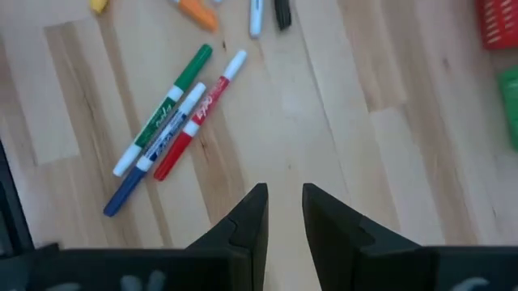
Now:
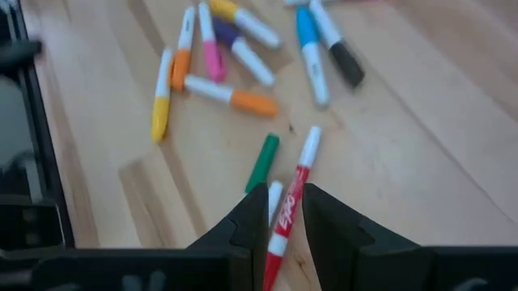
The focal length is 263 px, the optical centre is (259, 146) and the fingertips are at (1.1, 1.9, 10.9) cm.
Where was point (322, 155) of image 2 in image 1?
[241, 74]
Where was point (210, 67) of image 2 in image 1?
out of view
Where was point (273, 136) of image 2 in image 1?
[208, 46]
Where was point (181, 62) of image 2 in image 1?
out of view
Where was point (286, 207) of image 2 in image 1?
[204, 103]
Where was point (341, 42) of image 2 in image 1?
out of view
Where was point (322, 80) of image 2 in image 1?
[259, 15]
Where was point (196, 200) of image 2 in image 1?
[128, 78]
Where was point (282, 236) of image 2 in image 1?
[196, 123]
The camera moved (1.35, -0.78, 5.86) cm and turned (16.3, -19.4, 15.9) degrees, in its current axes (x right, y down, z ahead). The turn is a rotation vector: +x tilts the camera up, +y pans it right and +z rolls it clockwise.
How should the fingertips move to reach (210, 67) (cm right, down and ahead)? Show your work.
Same point in image 1: out of view, so can't triangulate
Depth ≈ 21.9 cm
Right of the camera = (x − centre x) × depth / focal length = (210 − 259) × 21.9 / 263 = -4.1 cm
Down from the camera = (y − centre y) × depth / focal length = (67 − 146) × 21.9 / 263 = -6.6 cm
From the fingertips = (right, down, depth) − fingertips = (-4.1, -6.6, 21.9) − (1.1, 1.9, 10.9) = (-5.2, -8.5, 11.0) cm
Between the fingers? no
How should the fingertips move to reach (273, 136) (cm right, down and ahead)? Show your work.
Same point in image 1: (208, 46)
Lens distortion: small, but the point shifts too little to triangulate reliably
Depth ≈ 19.1 cm
Right of the camera = (x − centre x) × depth / focal length = (273 − 259) × 19.1 / 263 = 1.0 cm
Down from the camera = (y − centre y) × depth / focal length = (136 − 146) × 19.1 / 263 = -0.7 cm
From the fingertips = (right, down, depth) − fingertips = (1.0, -0.7, 19.1) − (1.1, 1.9, 10.9) = (-0.1, -2.6, 8.2) cm
Between the fingers? no
